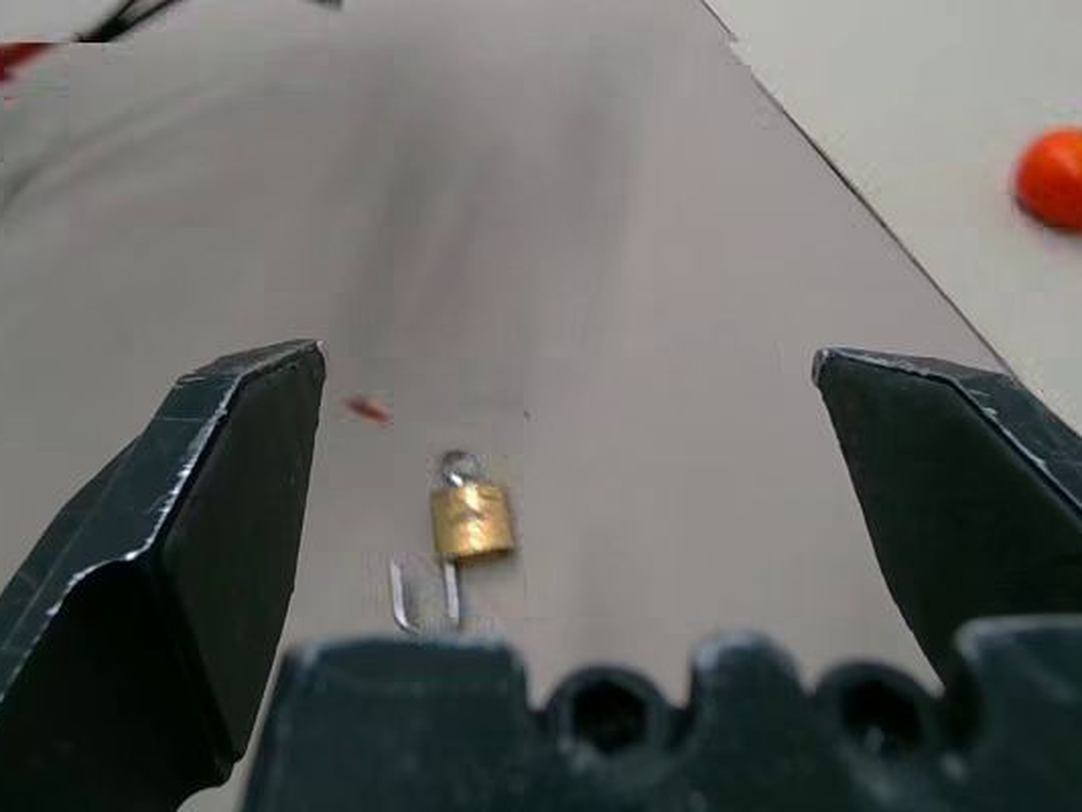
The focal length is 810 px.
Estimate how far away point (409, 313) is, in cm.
28.6
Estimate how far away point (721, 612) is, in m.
0.217
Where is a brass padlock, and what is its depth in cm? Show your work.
Position in the image: (471, 508)
Opposite edges: (431, 510), (505, 499)
Apparent span = √((505 - 431)² + (510 - 499)²) = 75 px
Real span ≈ 2.2 cm
Depth = focal length · real span / apparent span = 810 · 2.2 / 75 = 23.8 cm
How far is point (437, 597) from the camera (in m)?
0.225
